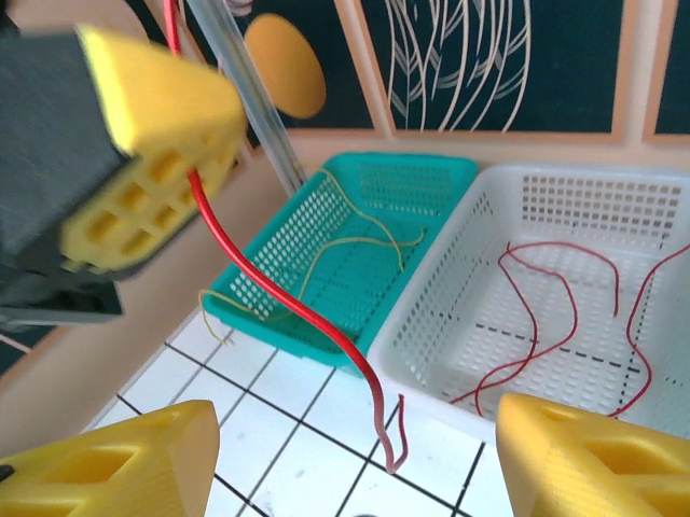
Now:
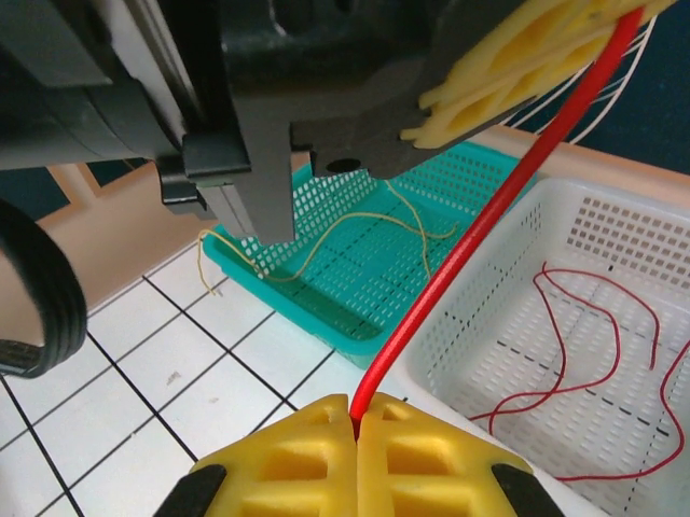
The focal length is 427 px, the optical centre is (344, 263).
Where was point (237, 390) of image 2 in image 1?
[259, 422]
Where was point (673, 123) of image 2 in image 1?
[578, 93]
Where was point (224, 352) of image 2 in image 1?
[243, 392]
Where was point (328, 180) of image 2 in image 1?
[301, 219]
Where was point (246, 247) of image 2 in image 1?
[242, 296]
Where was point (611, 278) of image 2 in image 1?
[572, 242]
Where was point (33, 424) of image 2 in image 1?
hidden
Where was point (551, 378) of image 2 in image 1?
[528, 346]
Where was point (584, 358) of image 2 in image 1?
[556, 320]
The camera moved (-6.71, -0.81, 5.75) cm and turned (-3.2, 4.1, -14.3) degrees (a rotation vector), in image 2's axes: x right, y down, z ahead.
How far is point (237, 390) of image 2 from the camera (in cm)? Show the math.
Match in image 1: (259, 422)
Lens distortion: small
With the camera's turn undone = (259, 422) rotated by (3.2, -4.1, 14.3) degrees = (195, 369)
Shift in x = 195 - 237 = -42 px
Pixels from centre = 195 - 344 = -149 px
Depth = (focal length · move right - pixels from centre · move ahead) / shift = (427 · (-6.71) - (-149) · 5.75) / (-42) = (-2865.17 - (-856.75)) / (-42) = -2008.42 / (-42) = 47.8 cm
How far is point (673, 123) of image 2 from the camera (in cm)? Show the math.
Match in image 1: (578, 93)
Lens distortion: small
With the camera's turn undone = (578, 93) rotated by (3.2, -4.1, 14.3) degrees = (580, 131)
Shift in x = 580 - 673 = -93 px
Pixels from centre = 580 - 344 = 236 px
Depth = (focal length · move right - pixels from centre · move ahead) / shift = (427 · (-6.71) - 236 · 5.75) / (-93) = (-2865.17 - 1357) / (-93) = -4222.17 / (-93) = 45.4 cm
